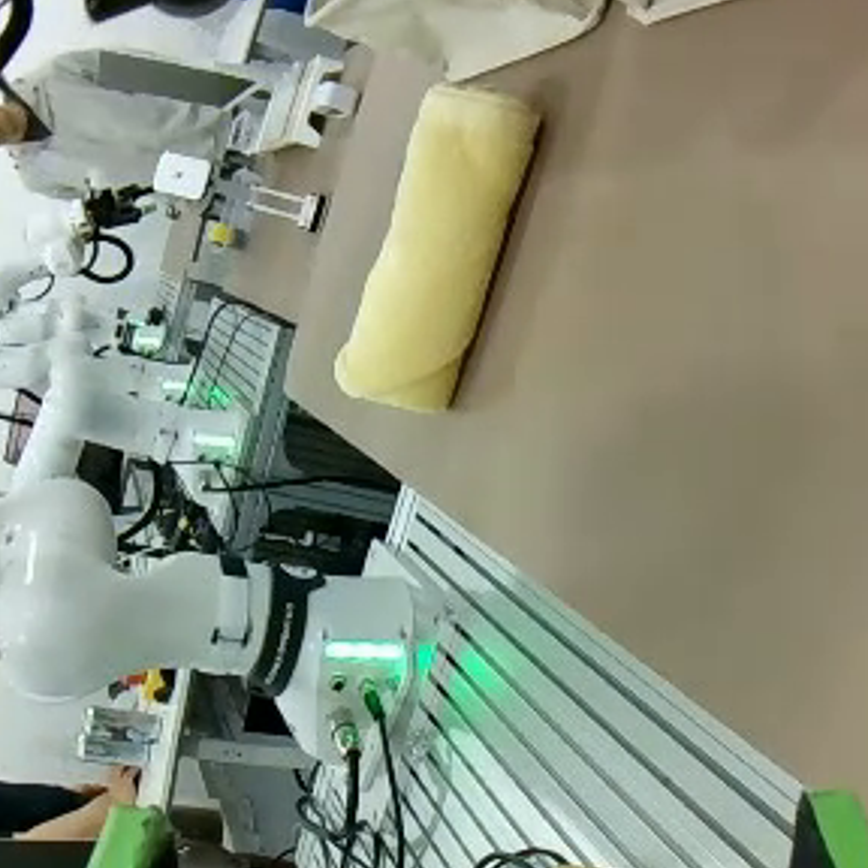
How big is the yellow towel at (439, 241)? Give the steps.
Physical span ≈ 20.6 cm
Endpoints: (387, 401), (489, 91)
Span in pixels = √((489 - 387)² + (401 - 91)²) = 326 px
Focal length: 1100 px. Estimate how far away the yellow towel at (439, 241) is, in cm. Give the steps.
Distance = focal length × physical span / span in pixels = 1100 × 20.6 / 326 = 69.5 cm
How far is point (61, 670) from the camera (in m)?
0.905
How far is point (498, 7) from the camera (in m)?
0.645
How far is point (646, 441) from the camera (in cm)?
49.9
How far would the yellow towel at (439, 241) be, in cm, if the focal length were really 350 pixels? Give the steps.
Distance = focal length × physical span / span in pixels = 350 × 20.6 / 326 = 22.1 cm
